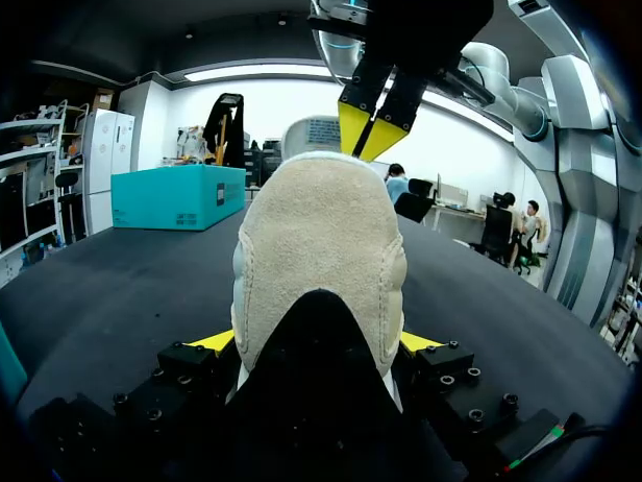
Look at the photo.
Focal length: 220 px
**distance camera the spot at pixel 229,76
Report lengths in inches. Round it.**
About 97 in.

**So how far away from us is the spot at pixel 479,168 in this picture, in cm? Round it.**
314 cm or so.

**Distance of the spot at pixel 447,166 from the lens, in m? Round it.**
It's roughly 3.13 m from the lens.

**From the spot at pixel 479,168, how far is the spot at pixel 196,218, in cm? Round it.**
Around 441 cm, point to point.

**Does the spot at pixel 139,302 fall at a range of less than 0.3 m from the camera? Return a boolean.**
True

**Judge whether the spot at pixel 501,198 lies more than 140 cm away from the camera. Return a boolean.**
True

